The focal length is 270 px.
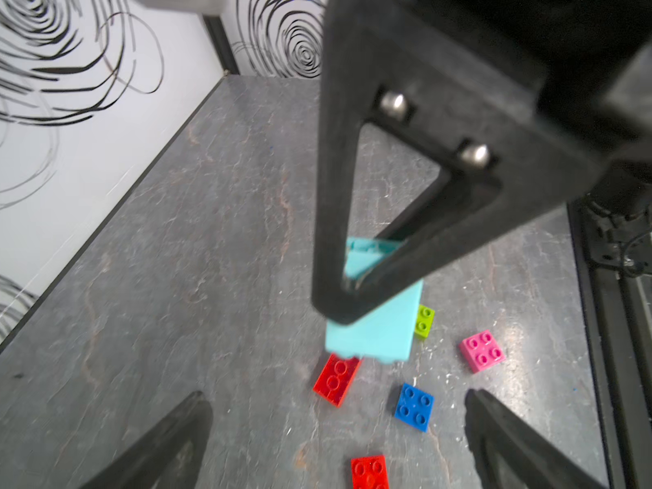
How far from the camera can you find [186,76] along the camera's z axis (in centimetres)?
63.0

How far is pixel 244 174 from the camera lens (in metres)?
0.500

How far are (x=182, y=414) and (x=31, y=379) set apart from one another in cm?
44.4

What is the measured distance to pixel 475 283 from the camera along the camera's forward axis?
33.8 centimetres

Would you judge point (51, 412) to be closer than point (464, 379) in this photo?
No

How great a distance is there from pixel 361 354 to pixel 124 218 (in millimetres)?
531

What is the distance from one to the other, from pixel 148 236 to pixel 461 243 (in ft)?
1.640

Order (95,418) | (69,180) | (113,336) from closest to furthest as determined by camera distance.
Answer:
(95,418), (113,336), (69,180)

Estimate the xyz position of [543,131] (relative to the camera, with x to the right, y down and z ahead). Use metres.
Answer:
(0.043, -0.021, 0.052)

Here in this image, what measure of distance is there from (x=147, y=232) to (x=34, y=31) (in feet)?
0.959

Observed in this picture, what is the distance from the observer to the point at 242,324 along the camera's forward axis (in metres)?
0.356

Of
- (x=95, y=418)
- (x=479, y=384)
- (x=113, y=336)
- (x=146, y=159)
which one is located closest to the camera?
(x=479, y=384)

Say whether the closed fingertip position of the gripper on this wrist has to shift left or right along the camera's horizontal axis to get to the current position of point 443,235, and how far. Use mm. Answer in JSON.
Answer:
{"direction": "right", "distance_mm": 27}

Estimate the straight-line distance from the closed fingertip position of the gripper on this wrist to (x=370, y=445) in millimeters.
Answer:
227

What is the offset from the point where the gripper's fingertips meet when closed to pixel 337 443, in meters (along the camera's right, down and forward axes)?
(0.008, 0.138, 0.181)

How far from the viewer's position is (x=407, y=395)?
272 millimetres

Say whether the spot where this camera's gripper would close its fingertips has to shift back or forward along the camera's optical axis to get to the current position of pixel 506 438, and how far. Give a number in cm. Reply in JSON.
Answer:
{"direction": "back", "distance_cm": 2.5}

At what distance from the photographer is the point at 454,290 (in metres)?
0.338

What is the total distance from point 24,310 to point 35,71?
330 mm

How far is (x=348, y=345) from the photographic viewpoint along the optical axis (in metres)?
0.100

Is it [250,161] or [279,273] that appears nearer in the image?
[279,273]

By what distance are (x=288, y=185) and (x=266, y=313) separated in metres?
0.211

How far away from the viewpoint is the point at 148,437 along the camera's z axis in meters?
0.073

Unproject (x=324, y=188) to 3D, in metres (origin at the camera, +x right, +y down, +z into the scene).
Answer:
(0.000, -0.014, 0.073)

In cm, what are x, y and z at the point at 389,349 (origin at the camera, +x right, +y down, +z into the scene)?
(2.3, 3.5, 9.8)

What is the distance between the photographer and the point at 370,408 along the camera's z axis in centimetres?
28.8

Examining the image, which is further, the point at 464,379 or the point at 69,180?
the point at 69,180
